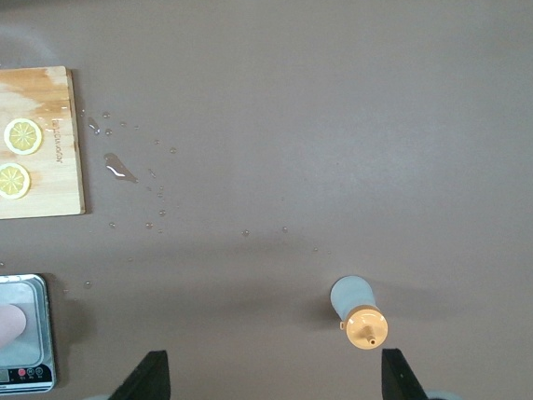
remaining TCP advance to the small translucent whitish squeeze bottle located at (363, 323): 279 mm
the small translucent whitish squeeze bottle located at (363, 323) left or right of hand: right
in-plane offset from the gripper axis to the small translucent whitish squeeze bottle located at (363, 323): right by 93 mm; down by 100 mm
